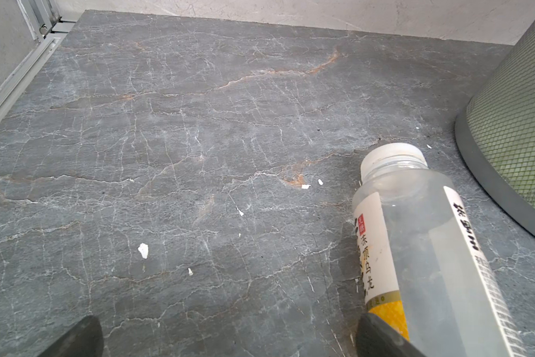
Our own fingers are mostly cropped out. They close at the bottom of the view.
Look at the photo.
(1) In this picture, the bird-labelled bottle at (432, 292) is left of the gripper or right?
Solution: right
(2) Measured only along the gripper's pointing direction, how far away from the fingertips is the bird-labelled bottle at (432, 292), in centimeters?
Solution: approx. 2.0cm
